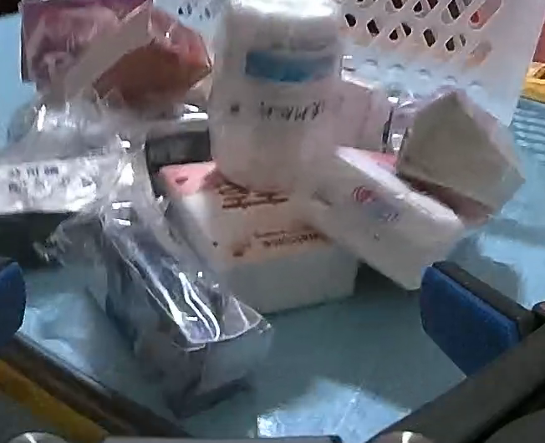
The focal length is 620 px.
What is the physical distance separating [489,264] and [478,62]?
0.139 metres

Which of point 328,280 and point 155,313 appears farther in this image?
point 328,280

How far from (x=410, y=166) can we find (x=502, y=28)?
17.3 centimetres

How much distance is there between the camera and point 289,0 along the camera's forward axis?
0.660 feet

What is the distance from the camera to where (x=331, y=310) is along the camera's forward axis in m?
0.218

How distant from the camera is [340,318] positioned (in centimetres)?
21.4

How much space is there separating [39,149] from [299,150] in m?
0.095

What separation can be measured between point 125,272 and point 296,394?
62 mm

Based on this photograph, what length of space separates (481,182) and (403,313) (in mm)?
56

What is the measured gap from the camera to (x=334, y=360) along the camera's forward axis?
196mm

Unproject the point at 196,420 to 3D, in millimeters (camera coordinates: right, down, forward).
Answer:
(-20, 56, 167)

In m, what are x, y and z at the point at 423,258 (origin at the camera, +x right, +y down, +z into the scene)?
(0.045, 0.012, 0.184)

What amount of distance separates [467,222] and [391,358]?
0.165 ft

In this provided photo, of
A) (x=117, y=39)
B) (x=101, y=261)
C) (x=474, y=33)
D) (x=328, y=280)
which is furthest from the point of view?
(x=474, y=33)

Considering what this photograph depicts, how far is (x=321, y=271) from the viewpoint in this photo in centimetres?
20.9

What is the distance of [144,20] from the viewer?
246 millimetres

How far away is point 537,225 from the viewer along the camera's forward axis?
0.282 m

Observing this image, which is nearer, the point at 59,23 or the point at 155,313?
the point at 155,313

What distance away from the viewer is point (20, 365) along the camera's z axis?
0.181 m

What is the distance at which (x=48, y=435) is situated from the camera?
0.203 ft

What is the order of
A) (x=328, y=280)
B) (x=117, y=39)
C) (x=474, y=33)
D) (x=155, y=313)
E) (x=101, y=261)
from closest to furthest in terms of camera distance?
1. (x=155, y=313)
2. (x=101, y=261)
3. (x=328, y=280)
4. (x=117, y=39)
5. (x=474, y=33)

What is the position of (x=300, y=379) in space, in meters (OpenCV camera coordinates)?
(0.009, 0.049, 0.187)
